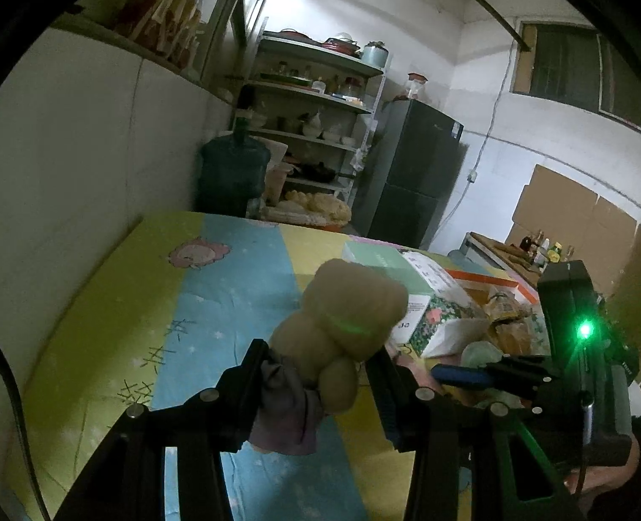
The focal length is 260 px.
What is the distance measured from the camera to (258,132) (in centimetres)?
173.4

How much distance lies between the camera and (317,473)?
11.9 centimetres

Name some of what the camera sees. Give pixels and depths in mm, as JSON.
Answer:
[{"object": "bear", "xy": [345, 320], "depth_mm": 96}]

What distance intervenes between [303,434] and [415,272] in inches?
7.71

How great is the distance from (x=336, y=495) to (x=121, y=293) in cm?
25.5

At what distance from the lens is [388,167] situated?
187.4 cm

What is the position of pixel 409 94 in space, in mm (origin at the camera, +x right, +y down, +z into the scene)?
(789, -1500, 1873)

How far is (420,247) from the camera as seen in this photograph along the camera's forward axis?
2.464 m

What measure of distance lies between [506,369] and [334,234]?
35.7cm

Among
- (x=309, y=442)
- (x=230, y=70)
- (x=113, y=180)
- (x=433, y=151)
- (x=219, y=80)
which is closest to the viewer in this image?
(x=309, y=442)

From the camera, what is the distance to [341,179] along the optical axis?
2154 mm

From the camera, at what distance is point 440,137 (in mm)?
1751

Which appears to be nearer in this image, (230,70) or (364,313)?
(364,313)

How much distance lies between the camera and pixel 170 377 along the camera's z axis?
0.488ft

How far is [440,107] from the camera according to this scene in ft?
7.082

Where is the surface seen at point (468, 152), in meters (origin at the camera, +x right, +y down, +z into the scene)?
(1.330, -0.996, 1.911)

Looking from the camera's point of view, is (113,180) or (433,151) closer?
(113,180)

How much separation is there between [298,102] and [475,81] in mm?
1730
